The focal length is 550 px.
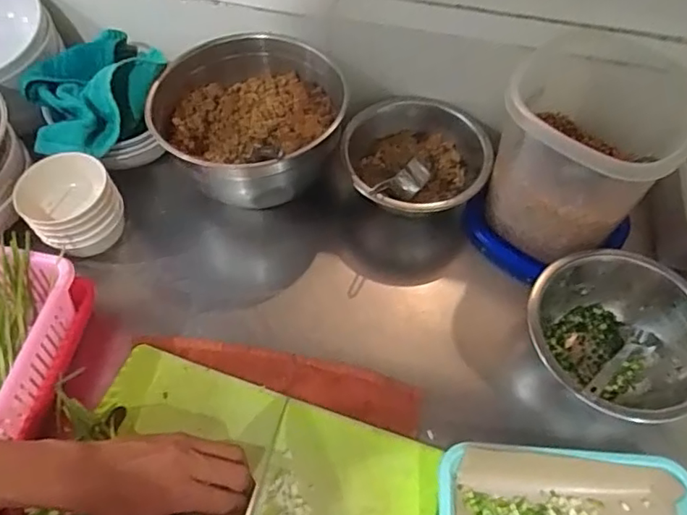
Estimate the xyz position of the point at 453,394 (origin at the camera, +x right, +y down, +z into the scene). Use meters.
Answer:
(0.111, 0.138, 0.550)

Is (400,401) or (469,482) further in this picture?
(400,401)

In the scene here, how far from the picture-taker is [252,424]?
517mm

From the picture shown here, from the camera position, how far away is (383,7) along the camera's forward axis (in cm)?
64.1

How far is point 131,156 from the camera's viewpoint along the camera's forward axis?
0.658 meters

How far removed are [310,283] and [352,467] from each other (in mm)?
204

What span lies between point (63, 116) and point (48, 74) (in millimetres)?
58

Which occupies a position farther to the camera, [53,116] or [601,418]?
[53,116]

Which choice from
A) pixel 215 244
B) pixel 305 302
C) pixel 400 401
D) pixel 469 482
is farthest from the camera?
pixel 215 244

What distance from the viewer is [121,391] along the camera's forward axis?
0.533 meters

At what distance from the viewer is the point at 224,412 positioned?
0.524 m

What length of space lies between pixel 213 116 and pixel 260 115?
58 mm

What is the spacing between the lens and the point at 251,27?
0.654 metres

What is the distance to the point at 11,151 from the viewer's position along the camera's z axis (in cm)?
63.4

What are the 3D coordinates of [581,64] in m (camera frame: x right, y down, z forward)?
(0.255, -0.207, 0.587)

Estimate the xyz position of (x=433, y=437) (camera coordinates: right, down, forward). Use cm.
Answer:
(8.6, 17.1, 51.9)

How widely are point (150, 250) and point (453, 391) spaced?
1.250 ft

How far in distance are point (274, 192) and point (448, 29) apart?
10.81 inches

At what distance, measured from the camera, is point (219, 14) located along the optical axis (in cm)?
65.0

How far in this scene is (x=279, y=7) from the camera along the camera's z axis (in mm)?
650

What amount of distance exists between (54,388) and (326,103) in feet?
1.390

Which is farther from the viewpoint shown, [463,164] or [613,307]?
[463,164]

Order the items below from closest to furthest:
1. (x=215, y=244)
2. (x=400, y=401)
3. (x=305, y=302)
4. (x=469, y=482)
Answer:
1. (x=469, y=482)
2. (x=400, y=401)
3. (x=305, y=302)
4. (x=215, y=244)
